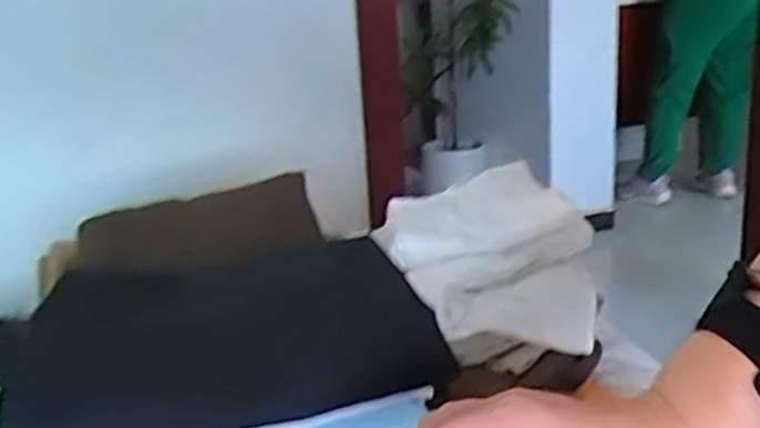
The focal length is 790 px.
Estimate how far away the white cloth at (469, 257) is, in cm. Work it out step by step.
Edge pixels: (370, 235), (593, 235)
Real span ≈ 20.5 cm
Span in the image = 593 - 370 = 223 px
Depth = focal length × real span / span in the image = 790 × 20.5 / 223 = 72.6 cm
